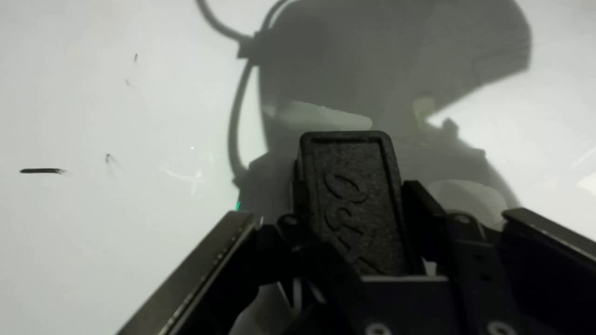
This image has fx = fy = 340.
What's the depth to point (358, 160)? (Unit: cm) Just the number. 16.5
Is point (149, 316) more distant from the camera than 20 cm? No
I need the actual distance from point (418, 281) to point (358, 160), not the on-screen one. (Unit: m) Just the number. 0.077
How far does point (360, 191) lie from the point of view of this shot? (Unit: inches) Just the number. 6.1
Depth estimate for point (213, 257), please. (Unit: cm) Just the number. 10.1
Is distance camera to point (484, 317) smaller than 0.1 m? Yes
